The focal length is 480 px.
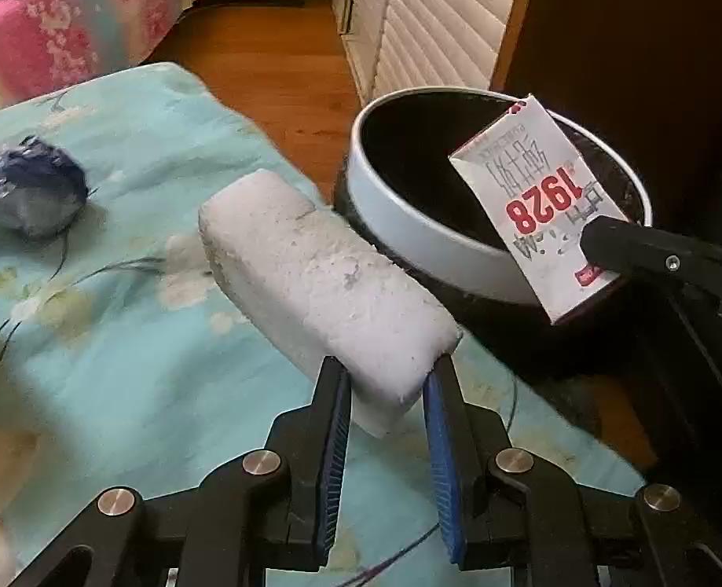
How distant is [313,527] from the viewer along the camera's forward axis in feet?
0.225

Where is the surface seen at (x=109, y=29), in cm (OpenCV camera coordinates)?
(-52.9, -52.4, 81.0)

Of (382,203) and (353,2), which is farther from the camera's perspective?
(353,2)

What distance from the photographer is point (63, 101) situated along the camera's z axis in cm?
32.0

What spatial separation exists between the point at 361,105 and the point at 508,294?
1205 mm

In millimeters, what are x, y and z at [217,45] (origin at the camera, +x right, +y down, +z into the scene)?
(-496, -816, 1459)

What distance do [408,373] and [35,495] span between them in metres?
0.148

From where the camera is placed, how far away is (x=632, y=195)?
29.2 cm

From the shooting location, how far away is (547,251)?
0.185 meters

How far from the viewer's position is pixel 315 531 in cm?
6.8

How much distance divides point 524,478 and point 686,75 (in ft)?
1.819

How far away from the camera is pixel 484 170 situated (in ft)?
0.655

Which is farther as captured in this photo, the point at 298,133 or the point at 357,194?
the point at 298,133

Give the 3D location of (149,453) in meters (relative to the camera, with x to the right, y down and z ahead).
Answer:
(-0.077, 0.060, 0.163)

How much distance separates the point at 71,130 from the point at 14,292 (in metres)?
0.151

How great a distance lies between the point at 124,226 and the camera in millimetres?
238

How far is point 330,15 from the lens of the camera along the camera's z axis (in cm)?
179.7

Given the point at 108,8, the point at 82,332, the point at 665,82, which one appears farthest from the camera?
the point at 108,8

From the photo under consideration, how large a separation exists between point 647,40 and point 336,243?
47.2cm

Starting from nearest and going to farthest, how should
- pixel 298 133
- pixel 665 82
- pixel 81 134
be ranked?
pixel 81 134
pixel 665 82
pixel 298 133

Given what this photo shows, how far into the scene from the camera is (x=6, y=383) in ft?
0.549

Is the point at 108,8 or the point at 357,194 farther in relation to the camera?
the point at 108,8

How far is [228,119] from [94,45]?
69.8 centimetres
